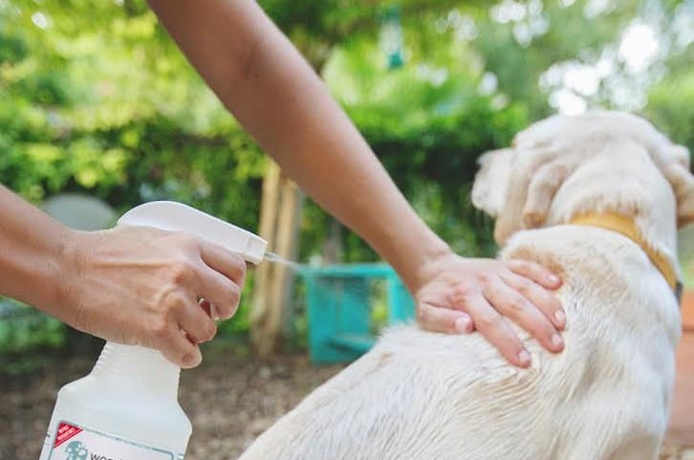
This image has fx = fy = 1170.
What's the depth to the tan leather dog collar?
119.9 centimetres
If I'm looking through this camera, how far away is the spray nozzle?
91.3 centimetres
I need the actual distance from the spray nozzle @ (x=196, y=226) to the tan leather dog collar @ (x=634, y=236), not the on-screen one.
50.0 centimetres
